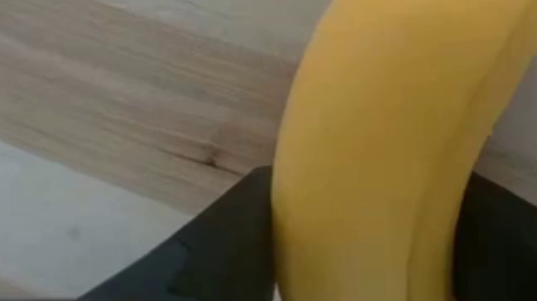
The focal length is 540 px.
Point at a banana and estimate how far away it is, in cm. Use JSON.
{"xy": [432, 24], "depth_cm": 7.6}
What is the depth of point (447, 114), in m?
0.078
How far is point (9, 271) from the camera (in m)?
0.125
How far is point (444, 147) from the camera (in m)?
0.079
